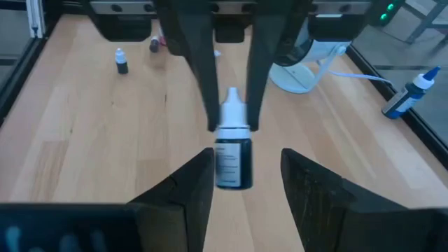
Query: How far in front of the end effector tip, along its axis, is the dark food coloring bottle @ (234, 143)? Reply in plain English.
Result: Close to 6 mm.
Query: Give me the side offset to the dark food coloring bottle @ (234, 143), measured from the fingertips. Reply in plain English.
Result: 5 mm to the left, more or less.
